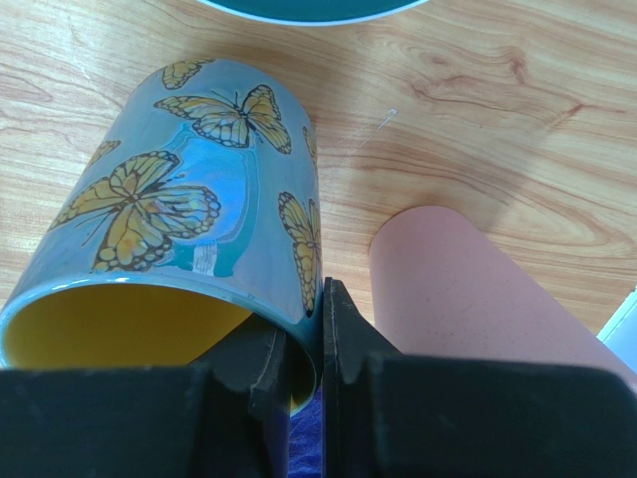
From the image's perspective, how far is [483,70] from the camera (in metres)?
0.197

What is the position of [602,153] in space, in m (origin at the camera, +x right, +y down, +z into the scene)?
(0.146, -0.044, 0.223)

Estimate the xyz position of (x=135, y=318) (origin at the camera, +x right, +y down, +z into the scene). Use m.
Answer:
(-0.063, 0.027, 0.144)

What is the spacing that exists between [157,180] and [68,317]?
5.5 centimetres

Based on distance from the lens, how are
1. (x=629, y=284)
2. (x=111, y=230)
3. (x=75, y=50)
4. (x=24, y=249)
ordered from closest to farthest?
(x=111, y=230) < (x=75, y=50) < (x=24, y=249) < (x=629, y=284)

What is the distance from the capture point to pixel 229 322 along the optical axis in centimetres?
15.5

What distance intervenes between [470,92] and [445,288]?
0.320ft

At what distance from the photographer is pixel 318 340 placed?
10.9 centimetres

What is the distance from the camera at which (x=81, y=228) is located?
0.098 m

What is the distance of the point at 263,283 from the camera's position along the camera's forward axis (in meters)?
0.098

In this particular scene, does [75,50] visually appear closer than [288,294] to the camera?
No

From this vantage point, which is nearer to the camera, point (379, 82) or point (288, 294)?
point (288, 294)

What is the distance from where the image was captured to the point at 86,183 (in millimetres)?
114

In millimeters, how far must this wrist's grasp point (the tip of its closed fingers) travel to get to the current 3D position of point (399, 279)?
55

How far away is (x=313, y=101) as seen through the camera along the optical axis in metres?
0.198

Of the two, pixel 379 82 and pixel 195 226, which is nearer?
pixel 195 226

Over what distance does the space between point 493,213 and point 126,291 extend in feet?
0.621

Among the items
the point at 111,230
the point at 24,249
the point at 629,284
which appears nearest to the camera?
the point at 111,230

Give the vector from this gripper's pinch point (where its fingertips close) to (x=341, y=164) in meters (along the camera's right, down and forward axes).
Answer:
(0.017, -0.054, 0.066)

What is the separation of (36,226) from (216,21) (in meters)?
0.143

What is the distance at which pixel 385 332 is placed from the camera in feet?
0.577

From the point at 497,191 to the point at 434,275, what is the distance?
0.084 metres

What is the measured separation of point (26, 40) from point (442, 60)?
0.180m

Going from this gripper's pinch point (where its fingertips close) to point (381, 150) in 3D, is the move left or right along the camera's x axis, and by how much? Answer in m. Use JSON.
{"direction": "right", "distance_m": 0.037}

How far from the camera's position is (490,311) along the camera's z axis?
5.71 inches

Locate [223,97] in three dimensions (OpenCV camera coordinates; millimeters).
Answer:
(-32, -47, 140)

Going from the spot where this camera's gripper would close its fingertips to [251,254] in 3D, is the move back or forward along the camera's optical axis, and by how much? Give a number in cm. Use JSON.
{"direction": "back", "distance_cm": 4.9}
